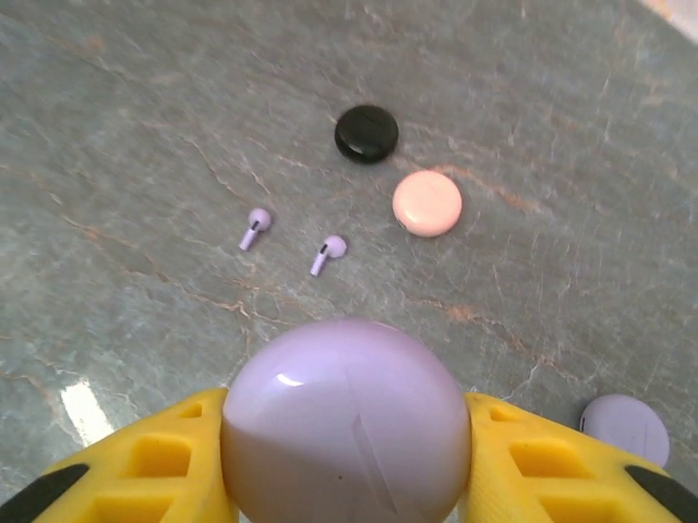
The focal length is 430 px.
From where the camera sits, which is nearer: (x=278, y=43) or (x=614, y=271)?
(x=614, y=271)

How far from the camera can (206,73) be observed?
0.359 m

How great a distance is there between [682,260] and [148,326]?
0.386 metres

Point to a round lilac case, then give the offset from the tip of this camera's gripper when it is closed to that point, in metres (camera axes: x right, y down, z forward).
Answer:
(347, 420), offset (-0.001, -0.007, -0.020)

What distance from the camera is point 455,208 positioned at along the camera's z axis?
30.1cm

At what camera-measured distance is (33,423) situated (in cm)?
26.6

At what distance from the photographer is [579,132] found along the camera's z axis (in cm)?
34.8

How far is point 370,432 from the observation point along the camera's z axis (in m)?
0.074

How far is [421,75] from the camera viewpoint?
0.363 metres

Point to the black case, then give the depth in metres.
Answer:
[365, 132], 0.320 metres

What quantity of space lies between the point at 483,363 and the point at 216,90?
299 mm

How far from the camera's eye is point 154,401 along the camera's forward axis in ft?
0.892

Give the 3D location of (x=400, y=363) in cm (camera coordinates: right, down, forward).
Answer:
(0.9, 1.9, 7.7)

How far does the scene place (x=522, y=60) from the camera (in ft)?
1.222

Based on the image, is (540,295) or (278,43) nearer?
(540,295)

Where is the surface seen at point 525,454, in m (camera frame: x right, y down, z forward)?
(0.028, 0.033, 0.070)

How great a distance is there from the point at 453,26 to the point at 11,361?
434 mm

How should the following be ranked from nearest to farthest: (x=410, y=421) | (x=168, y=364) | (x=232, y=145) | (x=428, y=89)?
(x=410, y=421)
(x=168, y=364)
(x=232, y=145)
(x=428, y=89)

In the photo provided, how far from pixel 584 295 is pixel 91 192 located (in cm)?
37.2
